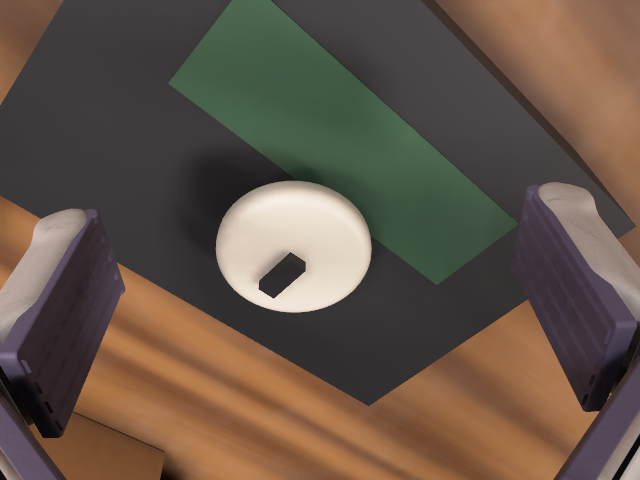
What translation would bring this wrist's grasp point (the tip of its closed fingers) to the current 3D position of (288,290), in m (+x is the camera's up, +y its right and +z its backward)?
(-0.017, -0.009, -0.044)

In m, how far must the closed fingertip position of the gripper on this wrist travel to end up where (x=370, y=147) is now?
0.049

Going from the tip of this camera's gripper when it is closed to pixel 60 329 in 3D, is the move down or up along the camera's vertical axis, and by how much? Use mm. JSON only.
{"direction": "down", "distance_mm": 18}

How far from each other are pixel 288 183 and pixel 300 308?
44 millimetres

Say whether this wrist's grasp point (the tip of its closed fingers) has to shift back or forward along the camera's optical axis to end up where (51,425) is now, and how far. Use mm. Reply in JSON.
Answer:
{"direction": "back", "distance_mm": 30}

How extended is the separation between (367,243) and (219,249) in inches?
1.75

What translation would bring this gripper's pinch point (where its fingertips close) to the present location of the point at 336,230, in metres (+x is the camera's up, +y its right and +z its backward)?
(0.002, 0.006, -0.030)

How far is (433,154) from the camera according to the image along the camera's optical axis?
0.176m

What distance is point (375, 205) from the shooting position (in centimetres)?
18.7

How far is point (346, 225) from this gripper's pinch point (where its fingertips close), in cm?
3.1

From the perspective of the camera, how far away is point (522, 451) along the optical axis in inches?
14.66

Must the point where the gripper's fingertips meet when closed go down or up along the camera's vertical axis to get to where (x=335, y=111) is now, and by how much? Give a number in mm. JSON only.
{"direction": "up", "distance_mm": 37}

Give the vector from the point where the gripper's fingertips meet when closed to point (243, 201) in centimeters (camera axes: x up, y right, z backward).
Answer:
(1.0, -2.1, -2.8)

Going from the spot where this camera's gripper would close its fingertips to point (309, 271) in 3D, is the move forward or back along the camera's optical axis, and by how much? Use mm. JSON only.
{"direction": "forward", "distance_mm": 39}

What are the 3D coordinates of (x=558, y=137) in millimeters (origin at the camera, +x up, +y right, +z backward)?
(37, 86, -205)

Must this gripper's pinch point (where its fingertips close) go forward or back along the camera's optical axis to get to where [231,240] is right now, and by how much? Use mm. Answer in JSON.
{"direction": "forward", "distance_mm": 31}

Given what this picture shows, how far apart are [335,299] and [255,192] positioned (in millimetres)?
45

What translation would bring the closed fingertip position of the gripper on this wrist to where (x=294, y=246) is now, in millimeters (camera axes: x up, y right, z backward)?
(-3, -6, -33)

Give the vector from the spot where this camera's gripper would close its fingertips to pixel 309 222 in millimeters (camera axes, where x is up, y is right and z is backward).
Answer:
(4, -2, -28)

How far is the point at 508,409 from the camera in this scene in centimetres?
34.5
